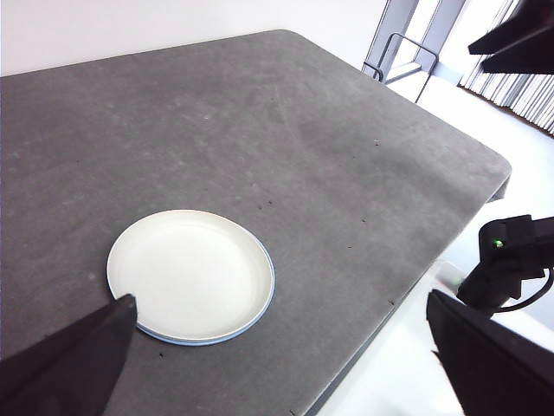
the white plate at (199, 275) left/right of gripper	left
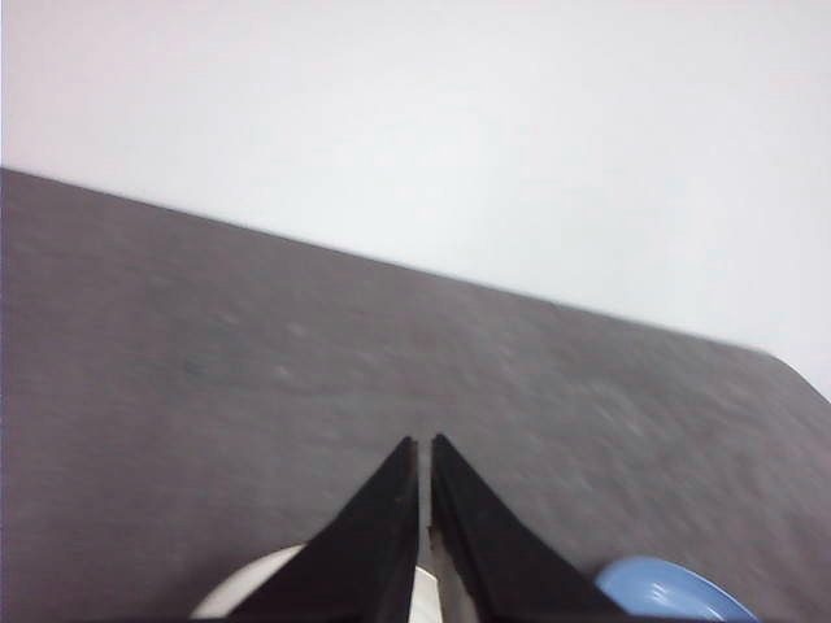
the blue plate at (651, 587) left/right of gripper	right
